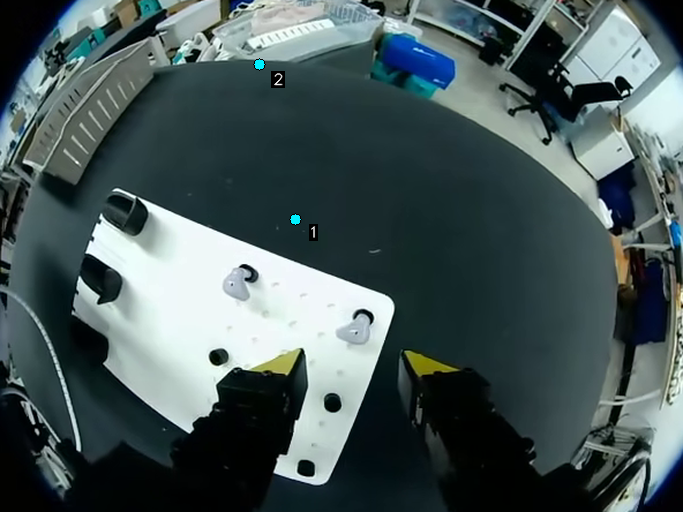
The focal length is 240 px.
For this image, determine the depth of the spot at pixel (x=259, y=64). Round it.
9 inches
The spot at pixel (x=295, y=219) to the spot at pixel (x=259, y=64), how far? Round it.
9 inches
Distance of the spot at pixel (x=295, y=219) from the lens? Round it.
7 inches
